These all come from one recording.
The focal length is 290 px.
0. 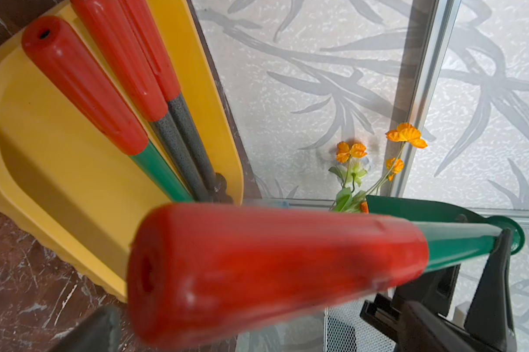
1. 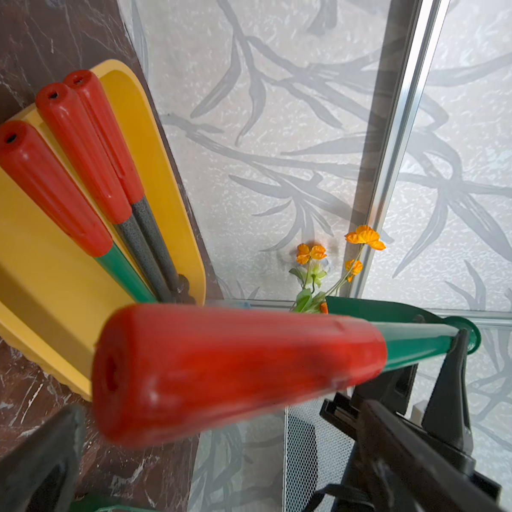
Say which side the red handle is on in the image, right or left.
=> left
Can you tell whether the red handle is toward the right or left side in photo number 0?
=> left
